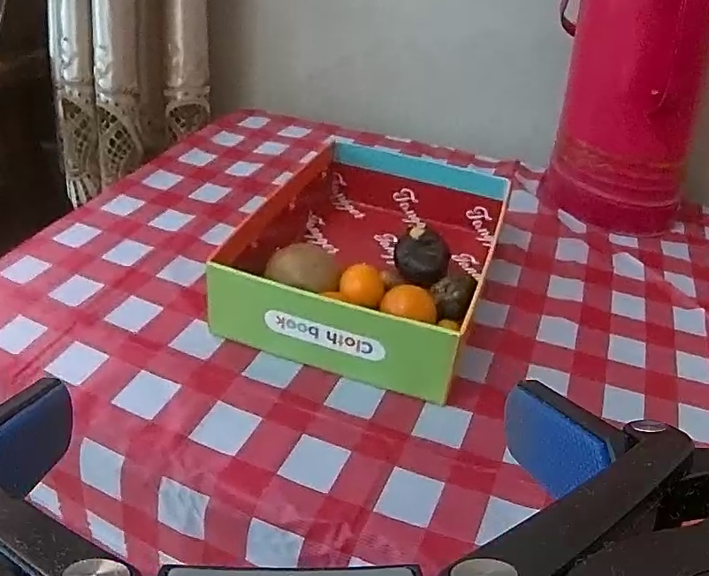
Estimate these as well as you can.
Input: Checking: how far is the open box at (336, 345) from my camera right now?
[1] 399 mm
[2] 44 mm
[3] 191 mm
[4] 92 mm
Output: 1
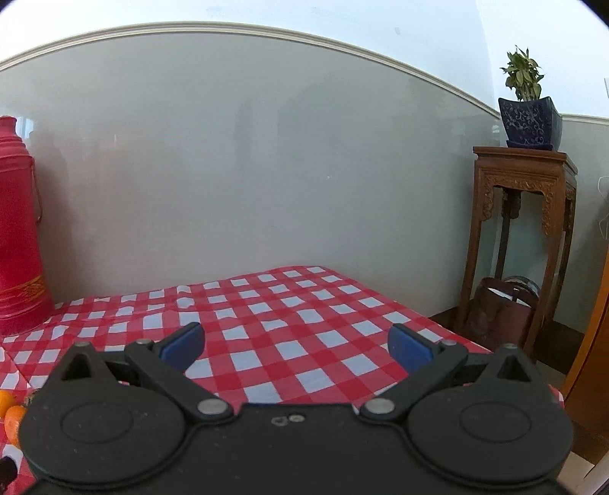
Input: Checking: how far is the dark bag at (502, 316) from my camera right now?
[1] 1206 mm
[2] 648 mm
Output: 2
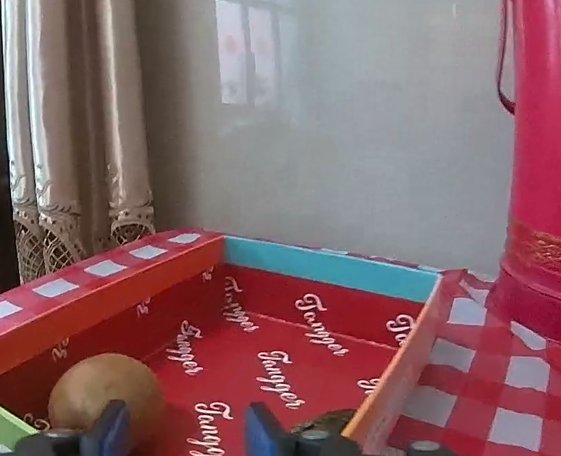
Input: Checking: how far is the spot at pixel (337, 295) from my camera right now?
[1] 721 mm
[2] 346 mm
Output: 2
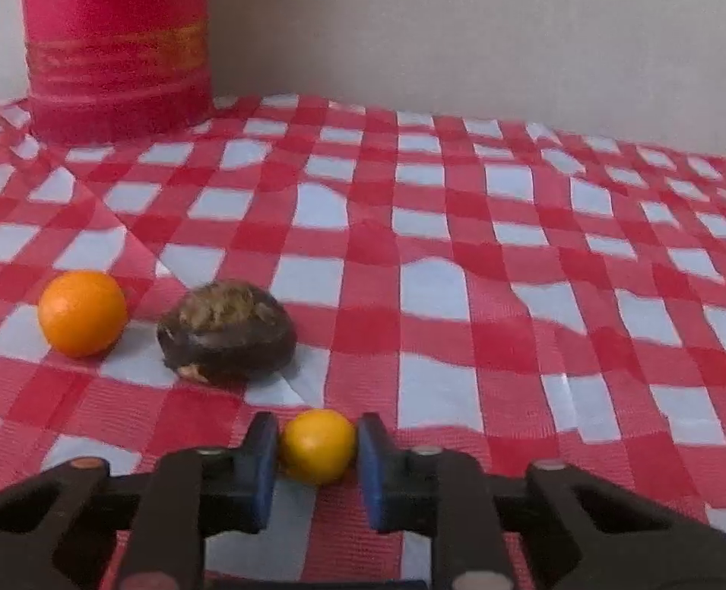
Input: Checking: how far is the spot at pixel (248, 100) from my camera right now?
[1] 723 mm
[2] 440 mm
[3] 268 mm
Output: 2
